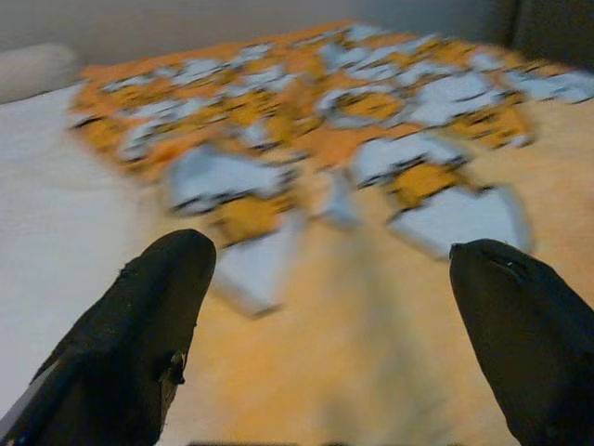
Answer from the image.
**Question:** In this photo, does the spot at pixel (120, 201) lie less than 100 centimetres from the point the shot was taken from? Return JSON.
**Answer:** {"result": true}

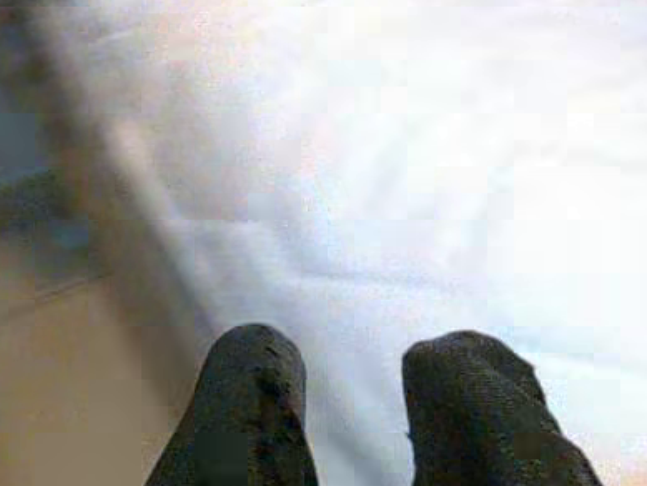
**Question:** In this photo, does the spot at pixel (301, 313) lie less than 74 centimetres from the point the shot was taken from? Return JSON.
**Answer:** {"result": true}

